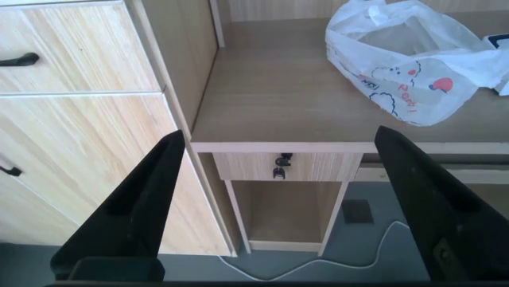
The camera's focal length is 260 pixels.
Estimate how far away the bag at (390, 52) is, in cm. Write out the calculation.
Actual size ≈ 25.7 cm
Endpoints: (328, 26), (477, 89)
Apparent size = √((477 − 328)² + (89 − 26)²) = 162 px
Distance from the camera = focal length × actual size / apparent size = 260 × 25.7 / 162 = 41.2 cm
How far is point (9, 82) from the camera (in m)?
0.376
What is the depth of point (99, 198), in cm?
63.1
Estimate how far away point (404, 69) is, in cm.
39.8
